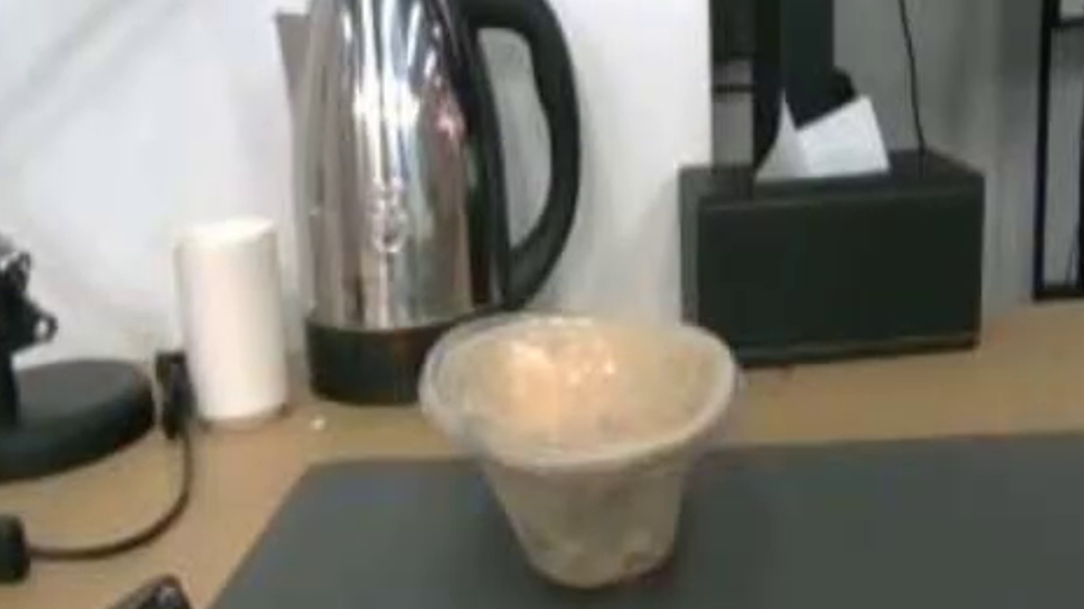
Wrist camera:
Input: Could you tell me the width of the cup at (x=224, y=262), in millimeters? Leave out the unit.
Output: 64
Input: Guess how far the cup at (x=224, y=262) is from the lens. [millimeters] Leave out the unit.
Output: 727
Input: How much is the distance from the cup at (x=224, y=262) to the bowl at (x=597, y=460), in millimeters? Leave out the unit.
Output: 377
